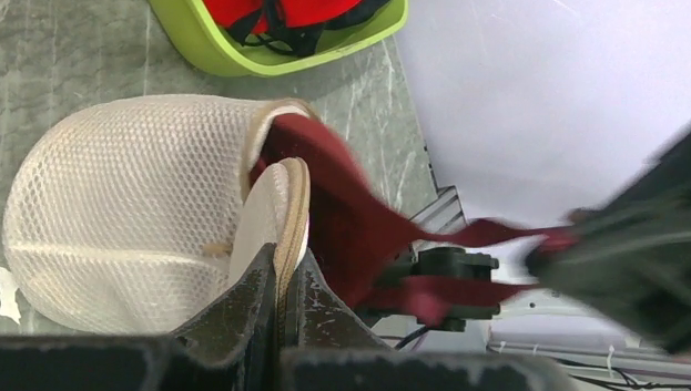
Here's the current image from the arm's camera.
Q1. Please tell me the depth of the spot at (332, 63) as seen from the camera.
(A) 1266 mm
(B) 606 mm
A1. B

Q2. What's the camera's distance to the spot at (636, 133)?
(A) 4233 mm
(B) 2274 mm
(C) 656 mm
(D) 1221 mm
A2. C

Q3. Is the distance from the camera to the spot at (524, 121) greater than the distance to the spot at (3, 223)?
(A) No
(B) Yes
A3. B

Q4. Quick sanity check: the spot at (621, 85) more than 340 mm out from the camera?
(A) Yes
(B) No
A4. A

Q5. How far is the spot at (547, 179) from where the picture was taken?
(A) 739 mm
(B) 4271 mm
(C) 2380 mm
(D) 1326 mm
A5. A

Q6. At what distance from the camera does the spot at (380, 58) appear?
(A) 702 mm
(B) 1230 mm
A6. A

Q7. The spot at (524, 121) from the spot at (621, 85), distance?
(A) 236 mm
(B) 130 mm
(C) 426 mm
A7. B

